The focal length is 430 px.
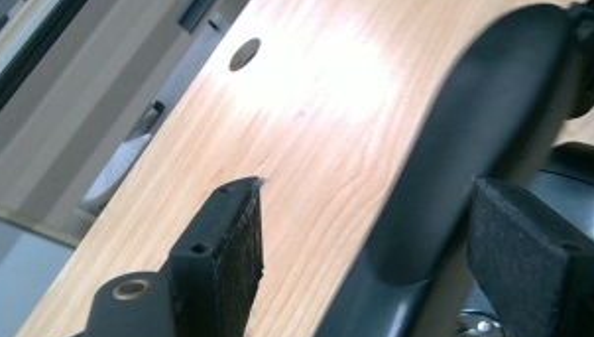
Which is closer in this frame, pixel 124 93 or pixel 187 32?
pixel 124 93

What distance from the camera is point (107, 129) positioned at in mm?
1486

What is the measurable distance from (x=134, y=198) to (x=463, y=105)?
17.81 inches

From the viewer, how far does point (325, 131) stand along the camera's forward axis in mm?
339

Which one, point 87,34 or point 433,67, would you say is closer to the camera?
point 433,67

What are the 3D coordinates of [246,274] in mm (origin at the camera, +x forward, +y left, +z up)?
(92, 11, -23)

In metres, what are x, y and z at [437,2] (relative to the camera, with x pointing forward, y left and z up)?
(0.334, -0.111, 0.130)

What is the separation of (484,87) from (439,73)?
0.200m

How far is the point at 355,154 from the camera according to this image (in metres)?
0.304

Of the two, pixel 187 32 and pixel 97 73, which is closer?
pixel 97 73

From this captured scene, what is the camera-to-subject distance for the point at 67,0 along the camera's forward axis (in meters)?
1.061

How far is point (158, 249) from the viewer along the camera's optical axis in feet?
1.332

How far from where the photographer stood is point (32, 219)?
1.362 meters

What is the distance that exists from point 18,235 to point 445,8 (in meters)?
1.382

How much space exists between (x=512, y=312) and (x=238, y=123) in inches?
14.81

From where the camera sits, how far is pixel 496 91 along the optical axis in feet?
0.345

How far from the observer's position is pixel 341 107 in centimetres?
34.3

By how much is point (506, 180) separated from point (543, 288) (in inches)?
1.45

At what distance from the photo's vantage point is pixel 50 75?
4.436 feet

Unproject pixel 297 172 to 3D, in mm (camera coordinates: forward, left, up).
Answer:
(335, -1, -3)

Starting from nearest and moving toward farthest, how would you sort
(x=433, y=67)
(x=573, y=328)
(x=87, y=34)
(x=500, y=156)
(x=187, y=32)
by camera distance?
(x=573, y=328) < (x=500, y=156) < (x=433, y=67) < (x=87, y=34) < (x=187, y=32)

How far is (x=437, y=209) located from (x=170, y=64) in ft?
5.323

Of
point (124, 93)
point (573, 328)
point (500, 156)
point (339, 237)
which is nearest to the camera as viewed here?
point (573, 328)
